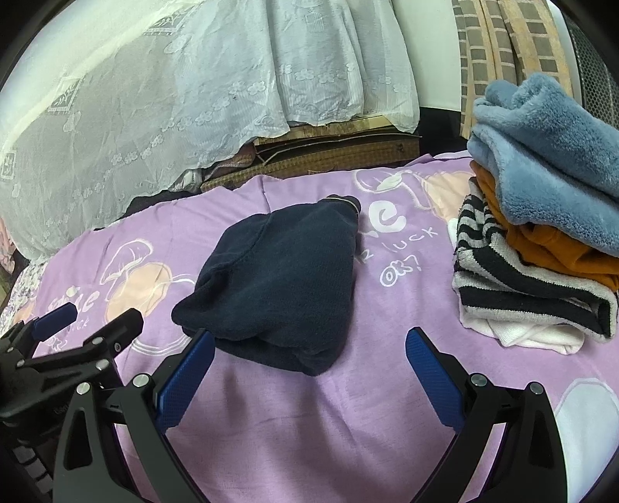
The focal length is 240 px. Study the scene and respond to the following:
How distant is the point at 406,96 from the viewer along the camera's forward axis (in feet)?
1.926

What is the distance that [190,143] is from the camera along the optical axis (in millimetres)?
559

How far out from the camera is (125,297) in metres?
0.312

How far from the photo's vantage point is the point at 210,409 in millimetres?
165

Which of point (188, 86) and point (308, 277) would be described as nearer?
point (308, 277)

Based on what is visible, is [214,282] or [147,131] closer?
[214,282]

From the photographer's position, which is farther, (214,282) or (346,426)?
(214,282)

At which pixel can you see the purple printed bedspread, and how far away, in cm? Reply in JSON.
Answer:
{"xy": [367, 405], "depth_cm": 15.4}

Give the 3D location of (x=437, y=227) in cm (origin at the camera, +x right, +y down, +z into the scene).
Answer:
(18.5, -5.2, 31.3)

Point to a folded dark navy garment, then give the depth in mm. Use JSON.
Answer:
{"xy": [283, 279], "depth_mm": 213}

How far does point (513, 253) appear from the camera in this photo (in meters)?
0.122

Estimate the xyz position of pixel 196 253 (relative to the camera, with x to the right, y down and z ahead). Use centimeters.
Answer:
(-19.4, -1.7, 37.1)

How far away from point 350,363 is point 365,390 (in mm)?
28

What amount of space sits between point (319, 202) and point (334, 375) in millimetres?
222

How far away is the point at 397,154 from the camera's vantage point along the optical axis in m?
0.695

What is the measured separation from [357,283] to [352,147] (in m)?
0.554

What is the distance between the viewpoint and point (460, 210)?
228 mm

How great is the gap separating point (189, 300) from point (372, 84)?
0.779m

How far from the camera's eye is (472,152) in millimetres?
182
